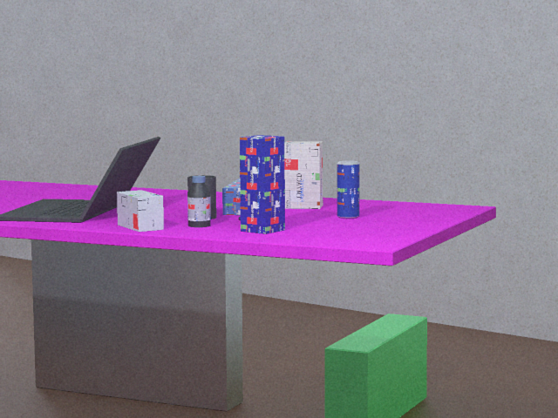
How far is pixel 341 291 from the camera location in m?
6.760

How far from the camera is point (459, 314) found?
20.844 ft

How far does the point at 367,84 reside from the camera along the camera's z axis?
6530mm

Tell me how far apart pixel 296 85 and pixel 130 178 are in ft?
10.985

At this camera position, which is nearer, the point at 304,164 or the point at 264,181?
the point at 264,181

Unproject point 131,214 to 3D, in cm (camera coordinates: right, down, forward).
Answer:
(-33.4, 1.3, 319.4)

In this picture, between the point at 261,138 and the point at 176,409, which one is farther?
the point at 176,409

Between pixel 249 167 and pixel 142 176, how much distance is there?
443.6cm

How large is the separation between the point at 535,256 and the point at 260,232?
3168mm

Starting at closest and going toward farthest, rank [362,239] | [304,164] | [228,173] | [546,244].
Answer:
[362,239] < [304,164] < [546,244] < [228,173]

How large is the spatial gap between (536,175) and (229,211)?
9.475 feet

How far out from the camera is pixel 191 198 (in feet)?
10.566

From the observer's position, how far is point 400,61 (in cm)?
640.1

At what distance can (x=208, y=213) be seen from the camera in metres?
3.233

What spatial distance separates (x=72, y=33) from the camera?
7.724m

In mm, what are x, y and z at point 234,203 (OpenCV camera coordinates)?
(-108, -14, 3412)

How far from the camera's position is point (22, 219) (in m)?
3.334

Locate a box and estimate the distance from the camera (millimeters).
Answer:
[140, 211], 3161 millimeters
